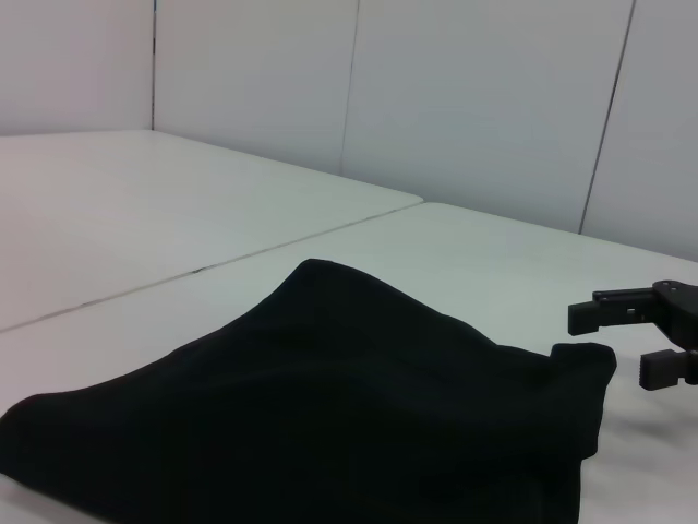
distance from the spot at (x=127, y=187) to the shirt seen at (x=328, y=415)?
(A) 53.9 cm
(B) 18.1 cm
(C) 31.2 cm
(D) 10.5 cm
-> A
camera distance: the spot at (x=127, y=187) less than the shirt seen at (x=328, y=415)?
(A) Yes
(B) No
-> B
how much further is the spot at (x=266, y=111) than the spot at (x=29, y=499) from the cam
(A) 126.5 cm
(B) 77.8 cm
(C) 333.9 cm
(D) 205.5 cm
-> B
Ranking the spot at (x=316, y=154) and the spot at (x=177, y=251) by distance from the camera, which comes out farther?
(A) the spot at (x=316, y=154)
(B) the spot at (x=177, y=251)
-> A
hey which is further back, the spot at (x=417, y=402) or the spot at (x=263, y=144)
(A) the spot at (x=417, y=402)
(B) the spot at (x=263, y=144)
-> B
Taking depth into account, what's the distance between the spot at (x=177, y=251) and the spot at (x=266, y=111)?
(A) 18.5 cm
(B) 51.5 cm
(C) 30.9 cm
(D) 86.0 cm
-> B
